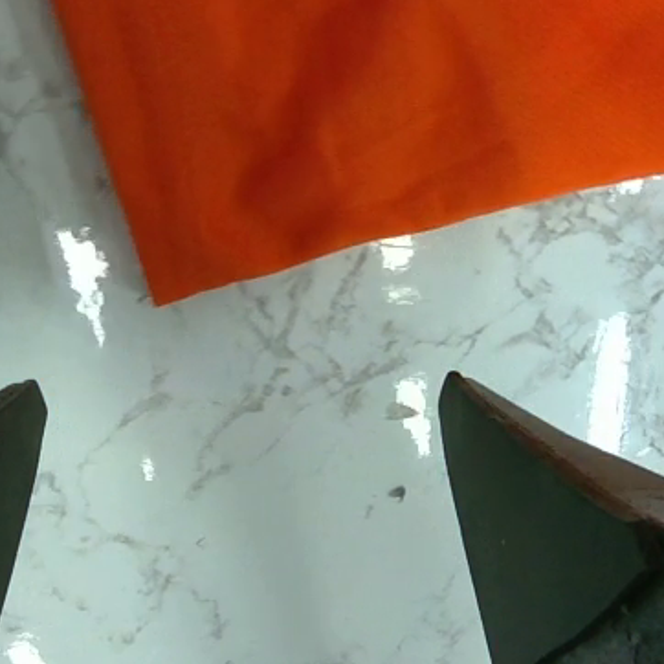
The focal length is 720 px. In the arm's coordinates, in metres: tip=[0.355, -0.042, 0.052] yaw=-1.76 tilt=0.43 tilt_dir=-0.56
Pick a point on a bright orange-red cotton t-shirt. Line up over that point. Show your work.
Bright orange-red cotton t-shirt: pixel (331, 57)
Where the gripper would land: (212, 306)
Error right in the picture ≈ 0.026 m
Error up in the picture ≈ 0.062 m
Picture right, in the arm's axes = (cos(yaw), sin(yaw)) = (cos(-1.76), sin(-1.76)) = (-0.188, -0.982)
Picture up, in the arm's axes = (-sin(yaw), cos(yaw)) = (0.982, -0.188)
Move = error right × picture right + error up × picture up = 0.026 × (-0.188, -0.982) + 0.062 × (0.982, -0.188) = (0.056, -0.037) m
Goal = tip + move = (0.355, -0.042) + (0.056, -0.037) = (0.411, -0.079) m
Distance to move = √(0.056² + (-0.037)²) = 0.067 m
Already lined up (within 0.02 m)? 0.067 ≥ 0.02, so no
